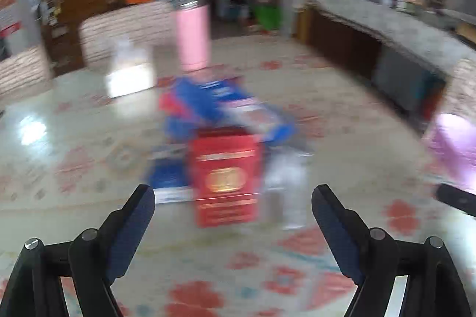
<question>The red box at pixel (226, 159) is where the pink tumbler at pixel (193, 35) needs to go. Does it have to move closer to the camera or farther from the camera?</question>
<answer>closer</answer>
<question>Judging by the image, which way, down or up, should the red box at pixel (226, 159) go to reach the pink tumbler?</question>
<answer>up</answer>
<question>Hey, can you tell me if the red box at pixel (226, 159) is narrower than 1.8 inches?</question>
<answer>no</answer>
